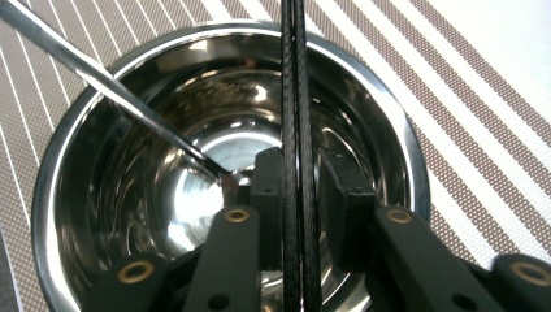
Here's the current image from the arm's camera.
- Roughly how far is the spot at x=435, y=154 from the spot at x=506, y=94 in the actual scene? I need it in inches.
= 2.5
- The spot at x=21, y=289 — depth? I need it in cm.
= 13.4
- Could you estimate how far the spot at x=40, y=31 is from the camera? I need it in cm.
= 9.9
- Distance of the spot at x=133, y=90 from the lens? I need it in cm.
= 11.7
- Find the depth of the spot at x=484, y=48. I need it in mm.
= 182
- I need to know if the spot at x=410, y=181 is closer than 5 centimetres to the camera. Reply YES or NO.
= NO
